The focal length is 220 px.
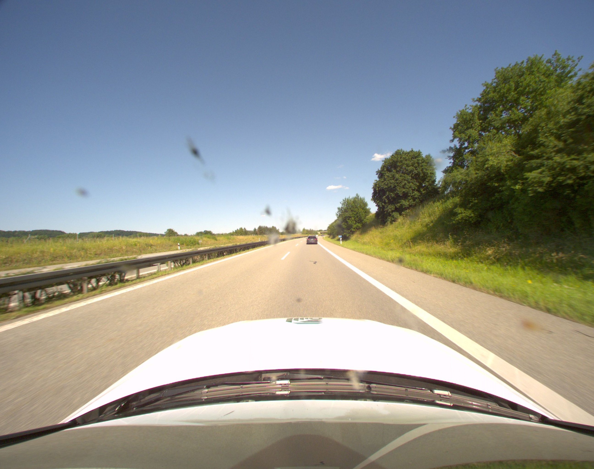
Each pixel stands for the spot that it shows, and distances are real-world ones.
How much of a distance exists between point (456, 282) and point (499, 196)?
784cm

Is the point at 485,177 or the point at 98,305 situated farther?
the point at 485,177

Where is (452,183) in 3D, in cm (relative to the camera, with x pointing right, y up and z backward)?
(918, 297, -1348)

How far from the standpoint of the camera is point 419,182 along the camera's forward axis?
1218 inches

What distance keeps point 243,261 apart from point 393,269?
8074mm

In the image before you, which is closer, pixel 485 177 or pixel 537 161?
pixel 537 161

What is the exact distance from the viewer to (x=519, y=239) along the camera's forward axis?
394 inches

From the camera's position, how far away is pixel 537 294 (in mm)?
4865

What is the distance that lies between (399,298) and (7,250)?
30.2 meters

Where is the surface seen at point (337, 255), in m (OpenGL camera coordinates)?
(2.54, -1.57, -15.72)

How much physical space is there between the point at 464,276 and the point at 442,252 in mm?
7296

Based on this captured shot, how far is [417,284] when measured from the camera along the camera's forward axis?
6.64 m

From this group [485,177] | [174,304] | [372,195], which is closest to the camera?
[174,304]

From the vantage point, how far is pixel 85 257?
23.0 metres

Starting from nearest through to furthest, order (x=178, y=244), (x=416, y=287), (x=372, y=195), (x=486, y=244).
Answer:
(x=416, y=287), (x=486, y=244), (x=372, y=195), (x=178, y=244)

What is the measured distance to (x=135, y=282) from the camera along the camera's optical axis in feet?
24.4

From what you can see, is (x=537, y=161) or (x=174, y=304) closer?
(x=174, y=304)

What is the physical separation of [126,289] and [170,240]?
39608 millimetres

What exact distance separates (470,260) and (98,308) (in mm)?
14130

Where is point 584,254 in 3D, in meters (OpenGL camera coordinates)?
(9.15, -0.70, -7.17)

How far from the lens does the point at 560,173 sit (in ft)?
25.5

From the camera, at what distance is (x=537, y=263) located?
26.3 feet

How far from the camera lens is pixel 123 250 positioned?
2799 cm
